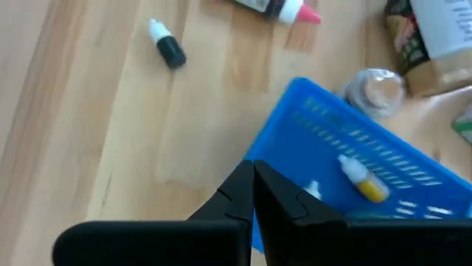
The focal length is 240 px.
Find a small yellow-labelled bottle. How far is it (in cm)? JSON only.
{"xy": [371, 185], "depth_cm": 20.0}
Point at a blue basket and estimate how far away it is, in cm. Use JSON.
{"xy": [317, 128], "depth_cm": 20.7}
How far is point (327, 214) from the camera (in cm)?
6.0
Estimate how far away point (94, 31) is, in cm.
21.9
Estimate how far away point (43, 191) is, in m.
0.188
